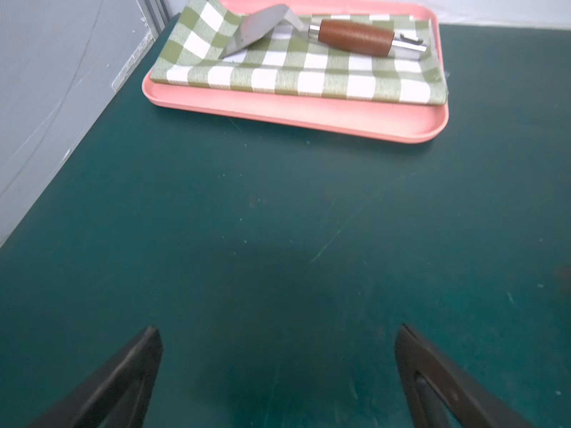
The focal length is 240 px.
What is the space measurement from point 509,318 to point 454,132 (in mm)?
145

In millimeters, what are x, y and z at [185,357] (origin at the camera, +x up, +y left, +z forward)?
(-81, 61, 144)

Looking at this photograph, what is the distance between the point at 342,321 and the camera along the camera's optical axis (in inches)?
5.92

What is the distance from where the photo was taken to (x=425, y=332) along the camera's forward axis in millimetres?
147

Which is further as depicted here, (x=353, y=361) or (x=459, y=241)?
(x=459, y=241)

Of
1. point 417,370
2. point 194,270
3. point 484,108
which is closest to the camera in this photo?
point 417,370

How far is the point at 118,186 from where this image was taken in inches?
8.21

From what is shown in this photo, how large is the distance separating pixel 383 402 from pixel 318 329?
0.046 meters

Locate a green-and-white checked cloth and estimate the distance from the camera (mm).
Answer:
(308, 77), 220 mm

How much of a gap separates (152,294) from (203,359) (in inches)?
2.15

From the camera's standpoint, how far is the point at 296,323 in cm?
15.1

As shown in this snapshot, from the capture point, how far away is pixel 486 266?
0.165 m

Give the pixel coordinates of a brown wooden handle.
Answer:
(354, 36)

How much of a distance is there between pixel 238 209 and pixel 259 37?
195 millimetres

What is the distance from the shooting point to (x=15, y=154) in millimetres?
248

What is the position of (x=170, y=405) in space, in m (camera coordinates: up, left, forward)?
(-0.100, 0.064, 0.133)

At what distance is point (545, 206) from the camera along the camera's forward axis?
0.600 ft

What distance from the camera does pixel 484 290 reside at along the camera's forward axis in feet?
0.516

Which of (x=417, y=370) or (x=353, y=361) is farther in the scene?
(x=353, y=361)
